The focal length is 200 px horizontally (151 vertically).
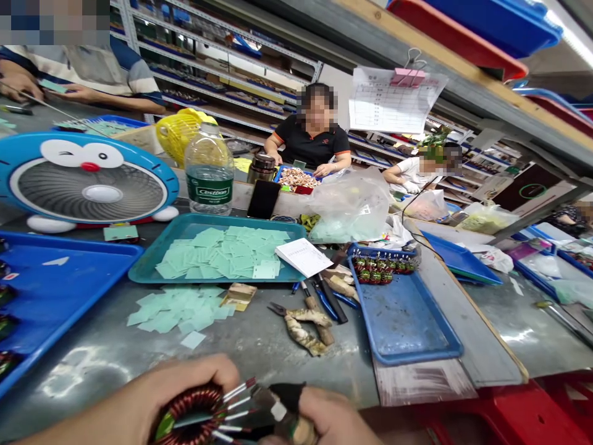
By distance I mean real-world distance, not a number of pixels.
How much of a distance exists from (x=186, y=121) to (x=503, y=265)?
1.45 meters

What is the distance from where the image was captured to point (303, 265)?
0.47 metres

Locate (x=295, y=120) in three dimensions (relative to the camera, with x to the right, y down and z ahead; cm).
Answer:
(0.3, -81.4, 118.8)

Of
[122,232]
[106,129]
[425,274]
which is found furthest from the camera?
[106,129]

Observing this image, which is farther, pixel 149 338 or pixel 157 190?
pixel 157 190

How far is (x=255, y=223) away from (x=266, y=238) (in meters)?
0.08

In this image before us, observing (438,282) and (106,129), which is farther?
(106,129)

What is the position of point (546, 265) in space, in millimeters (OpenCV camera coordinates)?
(1298, 306, 789)

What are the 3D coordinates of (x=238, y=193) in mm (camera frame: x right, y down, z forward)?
(-175, -123, 666)

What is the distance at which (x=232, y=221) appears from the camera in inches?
24.34

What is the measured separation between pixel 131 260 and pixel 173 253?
0.213ft

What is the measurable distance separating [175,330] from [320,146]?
48.41 inches

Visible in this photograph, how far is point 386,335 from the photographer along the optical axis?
0.42 metres

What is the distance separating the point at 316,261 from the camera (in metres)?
0.51

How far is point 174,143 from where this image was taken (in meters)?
0.65

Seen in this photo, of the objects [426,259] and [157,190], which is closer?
[157,190]

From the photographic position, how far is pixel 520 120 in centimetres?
26.5

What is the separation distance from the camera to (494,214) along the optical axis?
78.4cm

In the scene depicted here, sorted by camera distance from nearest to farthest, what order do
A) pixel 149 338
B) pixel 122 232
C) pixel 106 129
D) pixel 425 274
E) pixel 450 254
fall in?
pixel 149 338 < pixel 122 232 < pixel 425 274 < pixel 450 254 < pixel 106 129

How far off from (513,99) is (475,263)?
2.619 feet

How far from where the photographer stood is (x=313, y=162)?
1.25 metres

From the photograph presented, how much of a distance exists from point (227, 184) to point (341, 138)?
3.059 feet

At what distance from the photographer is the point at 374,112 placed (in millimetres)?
275
